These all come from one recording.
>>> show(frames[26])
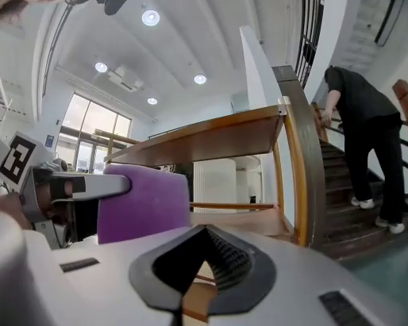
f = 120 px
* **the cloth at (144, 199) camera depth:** 15.9cm
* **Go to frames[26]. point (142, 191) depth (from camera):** 16.0cm
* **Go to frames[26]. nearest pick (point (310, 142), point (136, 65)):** point (310, 142)
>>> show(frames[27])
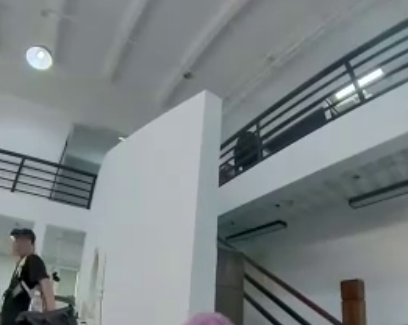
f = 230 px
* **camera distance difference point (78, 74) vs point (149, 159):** 360.1cm
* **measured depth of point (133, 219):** 140.7cm
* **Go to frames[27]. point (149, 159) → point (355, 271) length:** 261.8cm
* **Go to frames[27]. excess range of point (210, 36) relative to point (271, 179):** 205.0cm
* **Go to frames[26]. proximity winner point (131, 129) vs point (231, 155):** point (231, 155)
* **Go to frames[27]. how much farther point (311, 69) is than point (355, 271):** 214.5cm
